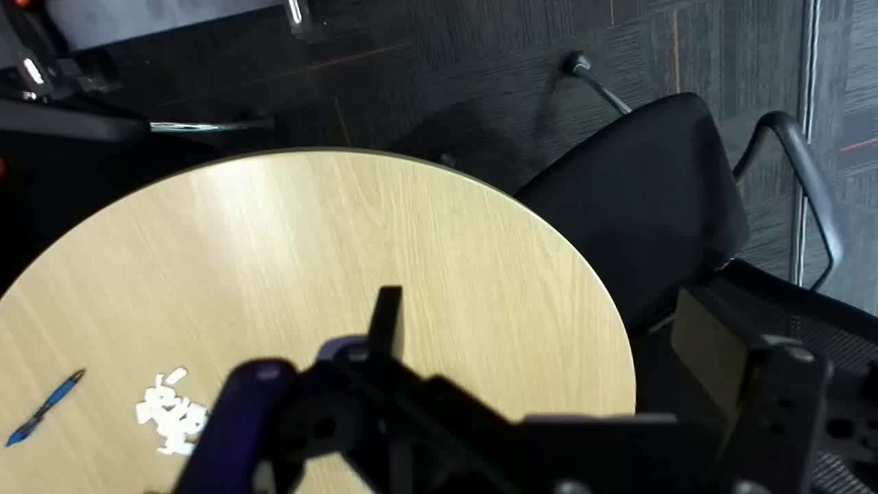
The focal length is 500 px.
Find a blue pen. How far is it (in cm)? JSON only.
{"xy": [59, 393], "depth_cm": 60.3}
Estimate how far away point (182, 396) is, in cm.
63.8
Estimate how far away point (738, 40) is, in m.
1.658
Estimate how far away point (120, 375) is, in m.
0.611
